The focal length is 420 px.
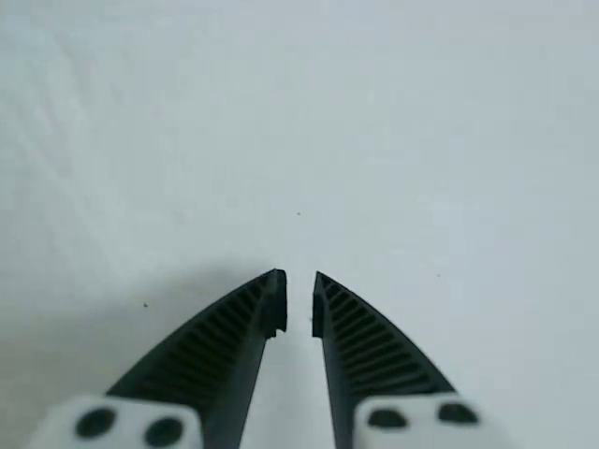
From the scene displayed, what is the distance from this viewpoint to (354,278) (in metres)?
0.153

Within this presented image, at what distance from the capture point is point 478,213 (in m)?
0.168

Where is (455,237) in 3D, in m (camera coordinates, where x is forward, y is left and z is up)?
(0.164, -0.057, -0.005)

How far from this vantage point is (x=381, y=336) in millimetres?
101

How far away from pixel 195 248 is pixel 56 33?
0.085m

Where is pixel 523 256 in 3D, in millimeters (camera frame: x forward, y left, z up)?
(170, -86, -13)

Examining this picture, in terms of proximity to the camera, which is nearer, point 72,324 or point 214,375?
point 214,375

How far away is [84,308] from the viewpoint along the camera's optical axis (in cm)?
13.2

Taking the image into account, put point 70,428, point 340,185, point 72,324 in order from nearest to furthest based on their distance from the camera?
point 70,428 → point 72,324 → point 340,185

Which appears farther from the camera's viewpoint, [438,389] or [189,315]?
[189,315]

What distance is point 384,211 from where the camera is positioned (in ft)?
0.522

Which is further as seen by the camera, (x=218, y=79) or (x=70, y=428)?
(x=218, y=79)

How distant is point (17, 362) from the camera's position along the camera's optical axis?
4.97 inches

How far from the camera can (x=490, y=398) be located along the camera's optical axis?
159 millimetres

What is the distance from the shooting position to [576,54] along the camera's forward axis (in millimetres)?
189

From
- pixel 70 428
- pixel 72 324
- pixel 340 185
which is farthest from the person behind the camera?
pixel 340 185

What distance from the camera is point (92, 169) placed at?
0.452 feet

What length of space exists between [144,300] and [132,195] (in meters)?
0.035

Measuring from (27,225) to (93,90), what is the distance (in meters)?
0.049

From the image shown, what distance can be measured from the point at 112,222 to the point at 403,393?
10.4 centimetres

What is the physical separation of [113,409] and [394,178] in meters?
0.121

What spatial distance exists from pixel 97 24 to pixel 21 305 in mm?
95

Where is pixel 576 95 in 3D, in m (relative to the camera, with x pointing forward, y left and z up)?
(0.186, -0.117, 0.057)
